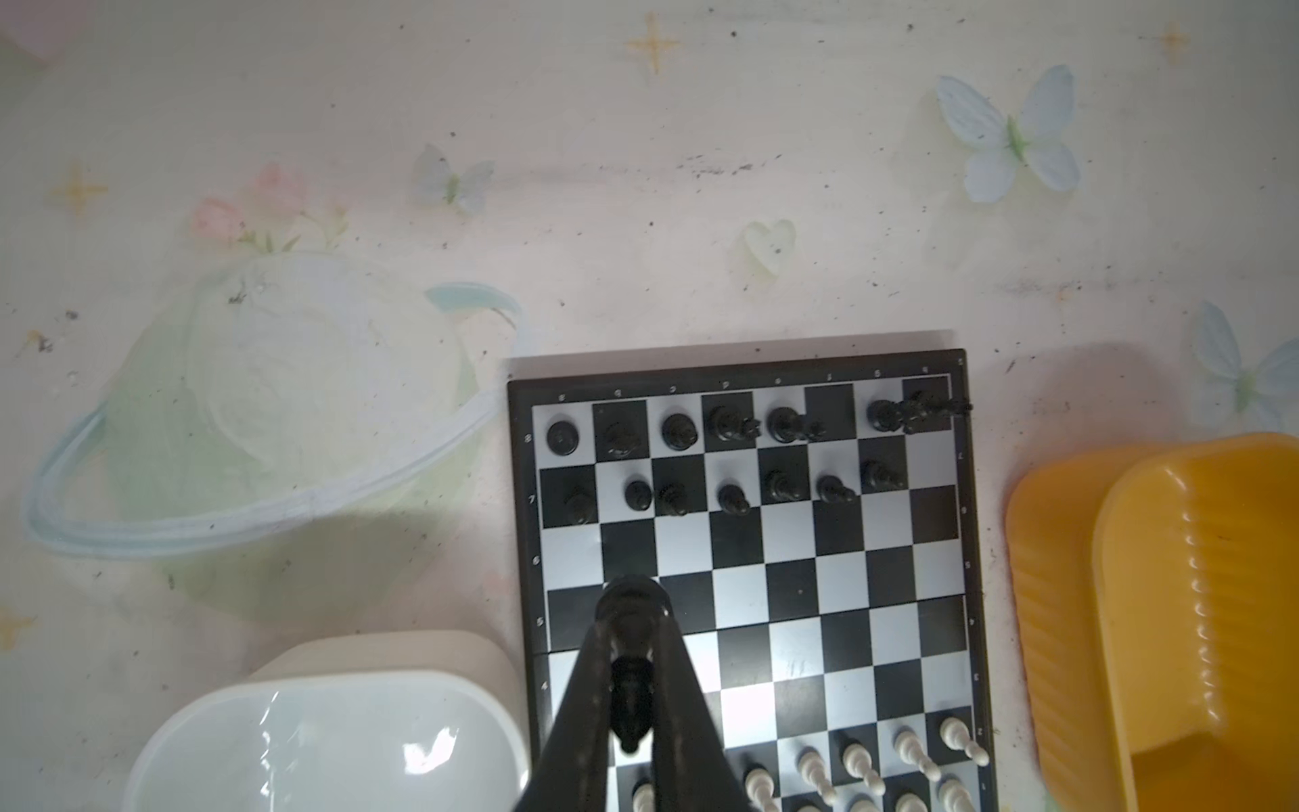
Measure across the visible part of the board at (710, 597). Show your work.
True span: about 28.0 cm
Edge pixels: (522, 610), (980, 580)
Span in the image = sqrt((980 - 522)^2 + (610 - 580)^2) = 459 px
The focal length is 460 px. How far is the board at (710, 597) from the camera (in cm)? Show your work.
Distance from the camera = focal length * true span / span in the image = 460 * 28.0 / 459 = 28.1 cm
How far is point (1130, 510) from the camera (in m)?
0.310
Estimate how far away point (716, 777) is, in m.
0.061
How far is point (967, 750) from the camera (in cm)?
27.8
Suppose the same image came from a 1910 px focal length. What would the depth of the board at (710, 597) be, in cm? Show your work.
Distance from the camera = focal length * true span / span in the image = 1910 * 28.0 / 459 = 116.5 cm
